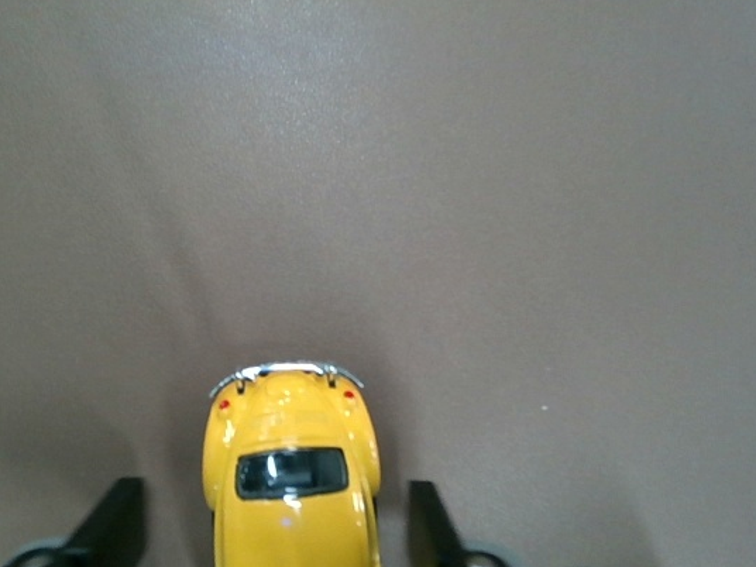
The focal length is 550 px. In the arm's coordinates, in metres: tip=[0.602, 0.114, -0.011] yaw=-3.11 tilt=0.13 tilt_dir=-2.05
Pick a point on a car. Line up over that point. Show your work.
Car: pixel (292, 526)
Where the gripper would land: (280, 501)
Offset right in the image ~ 0.002 m
Offset up in the image ~ 0.008 m, ignoring height (the point only appears below the landing spot because of the viewpoint)
Image right, in the arm's axes = (cos(yaw), sin(yaw)) = (cos(-3.11), sin(-3.11)) = (-1.000, -0.032)
Image up, in the arm's axes = (-sin(yaw), cos(yaw)) = (0.032, -1.000)
Move = offset right * image right + offset up * image up = 0.002 * (-1.000, -0.032) + 0.008 * (0.032, -1.000) = (-0.002, -0.008) m
Target = tip + move = (0.602, 0.114) + (-0.002, -0.008) = (0.600, 0.106) m
Length of the move = sqrt((-0.002)**2 + (-0.008)**2) = 0.008 m
Lined up before moving (within 0.02 m)? 0.008 < 0.02, so yes
